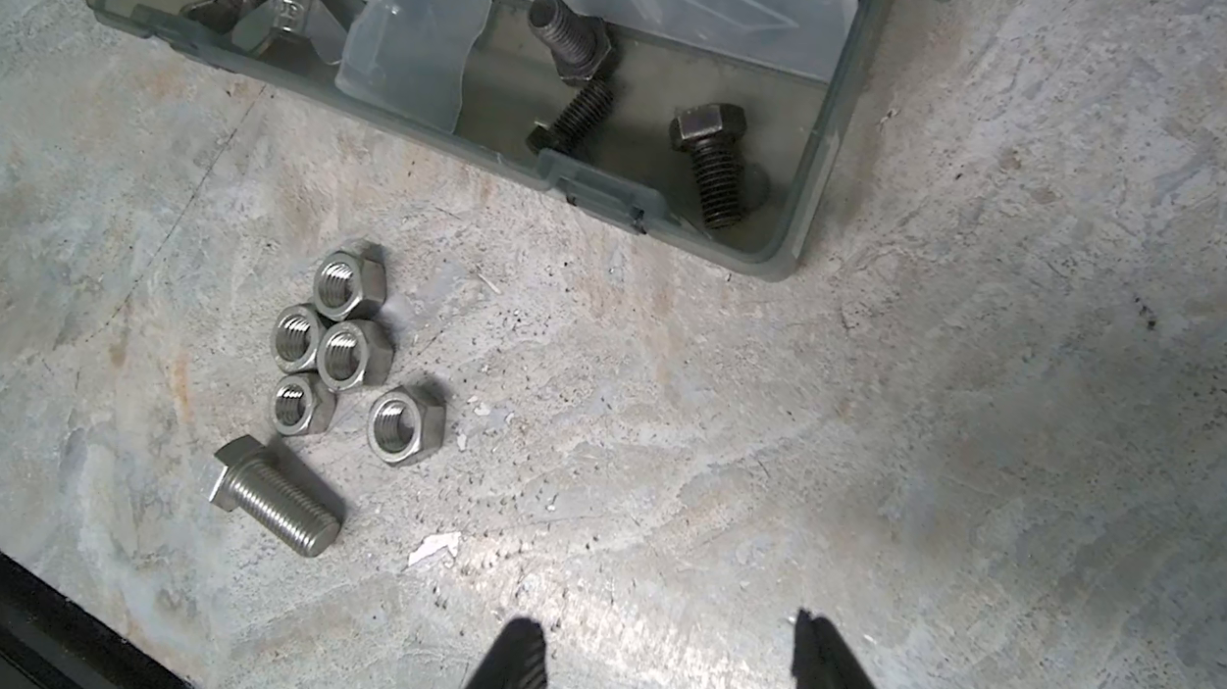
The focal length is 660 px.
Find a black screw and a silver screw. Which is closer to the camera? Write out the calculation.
Black screw: pixel (704, 131), depth ~ 20.0 cm
Silver screw: pixel (253, 487), depth ~ 24.0 cm
Compare the depths: 20.0 < 24.0
Closer to the camera: black screw
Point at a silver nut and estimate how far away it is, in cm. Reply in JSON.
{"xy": [351, 278], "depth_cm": 25.9}
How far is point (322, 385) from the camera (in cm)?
25.3
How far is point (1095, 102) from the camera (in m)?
0.19
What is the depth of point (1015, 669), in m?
0.17
